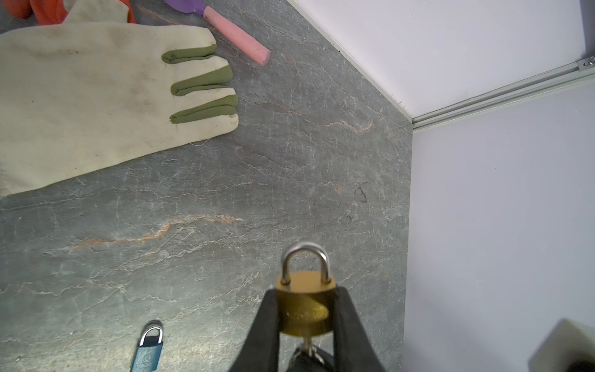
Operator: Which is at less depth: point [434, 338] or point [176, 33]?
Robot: Point [176, 33].
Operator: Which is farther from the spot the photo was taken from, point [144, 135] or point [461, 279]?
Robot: Point [461, 279].
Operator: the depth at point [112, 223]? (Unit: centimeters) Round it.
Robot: 23 cm.
